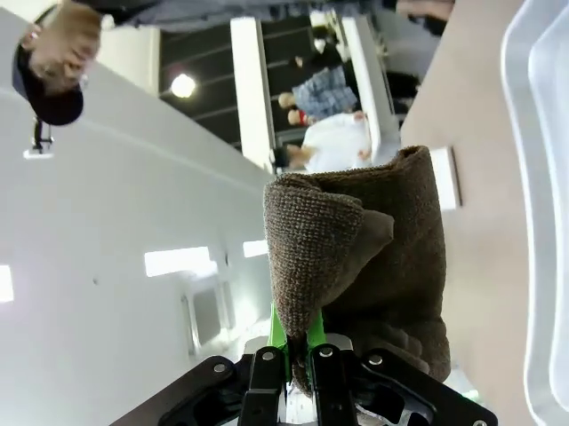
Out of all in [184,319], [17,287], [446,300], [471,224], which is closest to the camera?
[471,224]

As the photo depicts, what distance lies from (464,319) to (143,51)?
228.00 inches

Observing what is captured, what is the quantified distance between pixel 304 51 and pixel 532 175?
574.2 centimetres

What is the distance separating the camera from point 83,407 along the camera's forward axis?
1401 mm

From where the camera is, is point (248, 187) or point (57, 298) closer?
point (57, 298)

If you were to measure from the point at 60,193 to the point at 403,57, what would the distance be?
3831 mm

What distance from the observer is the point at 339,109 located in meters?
3.527

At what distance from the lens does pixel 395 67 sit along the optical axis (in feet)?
12.966

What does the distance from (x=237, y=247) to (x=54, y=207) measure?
2.761 metres

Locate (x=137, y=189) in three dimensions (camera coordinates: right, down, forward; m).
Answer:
(-1.141, -0.237, 2.345)

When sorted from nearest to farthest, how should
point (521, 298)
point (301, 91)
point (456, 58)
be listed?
point (521, 298) → point (456, 58) → point (301, 91)

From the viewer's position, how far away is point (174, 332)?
2.525 meters

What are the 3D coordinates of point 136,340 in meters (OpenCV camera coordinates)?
(-1.049, 0.858, 2.036)

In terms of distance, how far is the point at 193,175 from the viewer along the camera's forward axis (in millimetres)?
3289

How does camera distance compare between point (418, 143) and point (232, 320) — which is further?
point (232, 320)

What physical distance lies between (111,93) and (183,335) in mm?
2090

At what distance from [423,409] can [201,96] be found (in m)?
5.910

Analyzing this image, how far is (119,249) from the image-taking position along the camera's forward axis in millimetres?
2065

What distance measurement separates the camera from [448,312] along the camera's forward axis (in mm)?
648

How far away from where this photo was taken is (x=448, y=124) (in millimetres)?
505

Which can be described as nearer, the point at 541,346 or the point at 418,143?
the point at 541,346

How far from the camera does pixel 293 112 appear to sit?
13.298 feet

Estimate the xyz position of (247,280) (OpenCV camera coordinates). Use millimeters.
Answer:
(-491, 825, 4311)
